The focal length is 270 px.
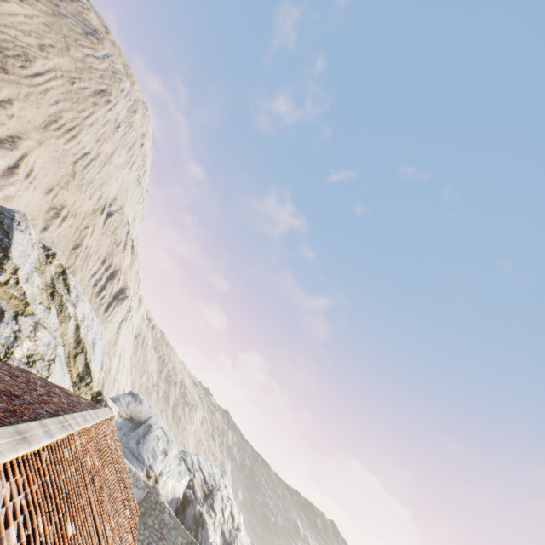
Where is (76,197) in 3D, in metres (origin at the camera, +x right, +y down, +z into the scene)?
(-28.56, -10.84, 39.66)

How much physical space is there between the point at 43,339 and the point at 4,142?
26665 mm

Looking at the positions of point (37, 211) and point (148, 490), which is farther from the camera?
point (37, 211)

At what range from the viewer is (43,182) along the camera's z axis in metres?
33.5

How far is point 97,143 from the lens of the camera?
152 feet

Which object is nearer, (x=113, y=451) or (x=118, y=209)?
(x=113, y=451)

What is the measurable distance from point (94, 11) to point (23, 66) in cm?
4139

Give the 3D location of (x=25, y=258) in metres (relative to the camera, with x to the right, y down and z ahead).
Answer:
(-12.89, -0.73, 14.20)

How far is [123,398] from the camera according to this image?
75.6 ft

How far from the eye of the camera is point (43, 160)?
3388cm

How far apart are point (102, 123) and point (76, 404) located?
5519cm

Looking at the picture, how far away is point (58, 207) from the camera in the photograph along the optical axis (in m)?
35.4

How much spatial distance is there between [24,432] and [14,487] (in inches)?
40.0

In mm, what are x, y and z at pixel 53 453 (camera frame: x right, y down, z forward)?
(-3901, 3219, 4848)

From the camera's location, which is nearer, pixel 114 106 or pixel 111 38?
pixel 114 106

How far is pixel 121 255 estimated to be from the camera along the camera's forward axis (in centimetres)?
5016

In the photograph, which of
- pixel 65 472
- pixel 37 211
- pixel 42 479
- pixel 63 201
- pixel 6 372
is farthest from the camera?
pixel 63 201

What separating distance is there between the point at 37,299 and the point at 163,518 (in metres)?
15.7

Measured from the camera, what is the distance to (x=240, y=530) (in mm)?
26734

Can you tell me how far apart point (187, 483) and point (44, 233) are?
103 feet

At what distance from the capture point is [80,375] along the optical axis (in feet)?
56.0

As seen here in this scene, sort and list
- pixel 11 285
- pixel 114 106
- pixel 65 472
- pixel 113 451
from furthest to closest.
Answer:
pixel 114 106 > pixel 11 285 > pixel 113 451 > pixel 65 472

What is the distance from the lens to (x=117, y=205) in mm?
53844
